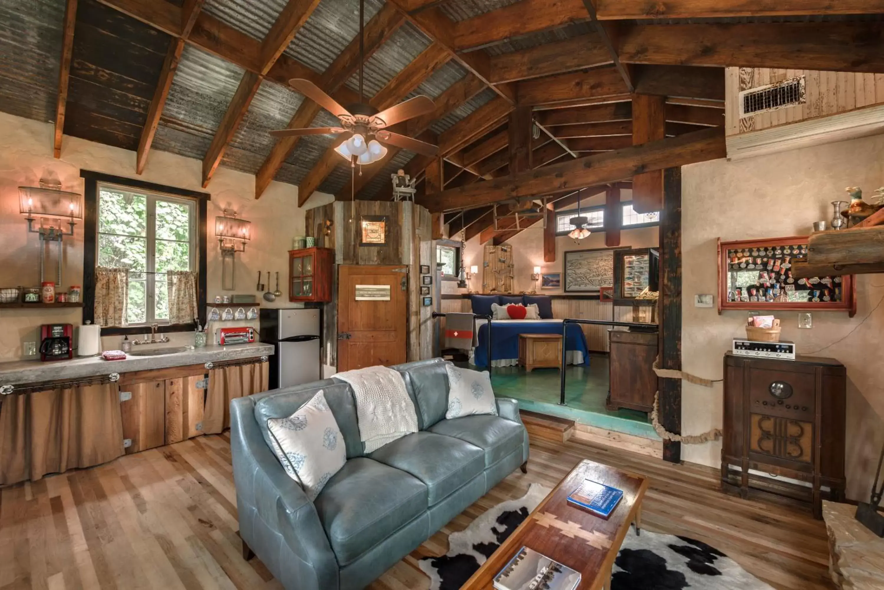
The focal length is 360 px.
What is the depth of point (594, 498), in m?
1.975
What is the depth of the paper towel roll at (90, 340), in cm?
360.4
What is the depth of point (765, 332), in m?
2.797
